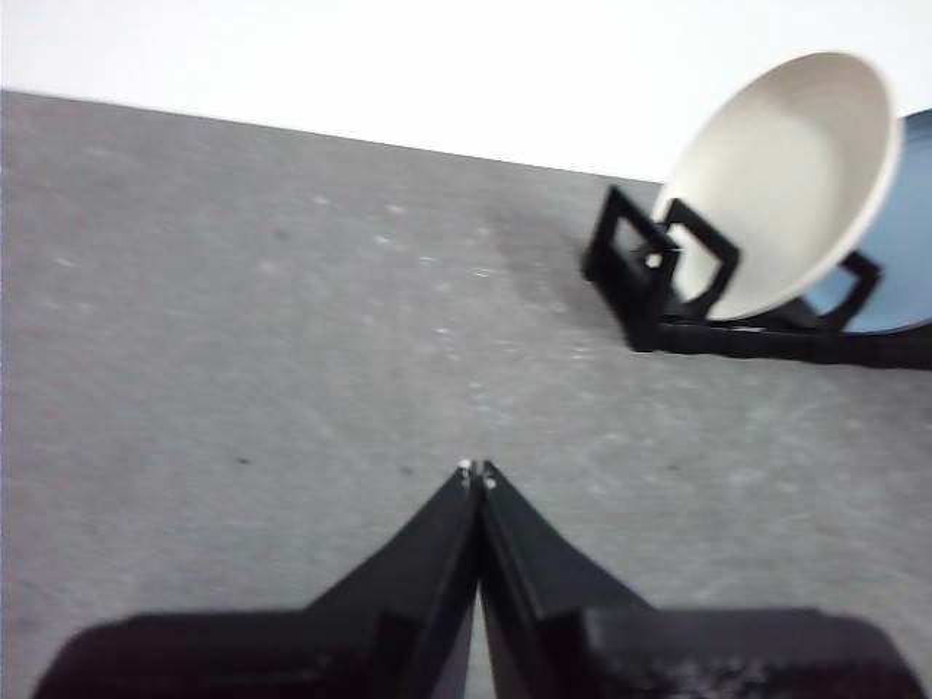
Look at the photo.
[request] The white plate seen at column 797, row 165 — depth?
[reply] about 0.479 metres
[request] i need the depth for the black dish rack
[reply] about 0.471 metres
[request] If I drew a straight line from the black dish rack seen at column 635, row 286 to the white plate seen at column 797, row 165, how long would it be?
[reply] about 0.147 metres
